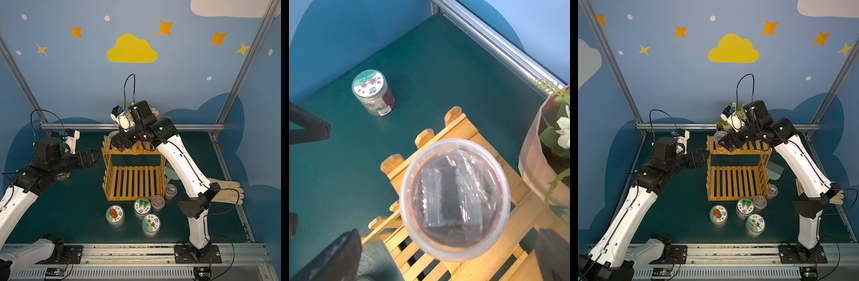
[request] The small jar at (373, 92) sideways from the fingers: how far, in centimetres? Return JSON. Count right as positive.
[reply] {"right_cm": -18.1}
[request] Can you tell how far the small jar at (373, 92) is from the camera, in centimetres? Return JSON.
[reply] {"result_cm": 46.7}
